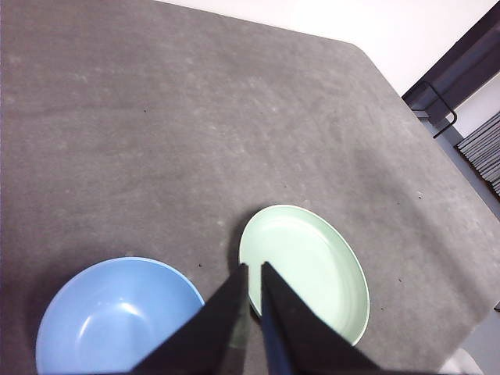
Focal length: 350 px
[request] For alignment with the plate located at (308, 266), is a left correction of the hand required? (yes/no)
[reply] no
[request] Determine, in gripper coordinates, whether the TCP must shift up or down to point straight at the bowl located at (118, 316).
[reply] To aim directly at the bowl located at (118, 316), the end effector must shift, in its own frame, down.
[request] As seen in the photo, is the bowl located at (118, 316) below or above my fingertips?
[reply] The bowl located at (118, 316) appears below the fingertips in the photo.
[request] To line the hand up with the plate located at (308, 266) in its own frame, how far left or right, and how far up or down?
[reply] You'd move 0.072 meters to the right and 0.204 meters down.
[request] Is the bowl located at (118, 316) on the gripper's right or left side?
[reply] The answer is left.
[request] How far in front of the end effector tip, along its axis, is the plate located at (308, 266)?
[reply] Something like 0.317 meters.
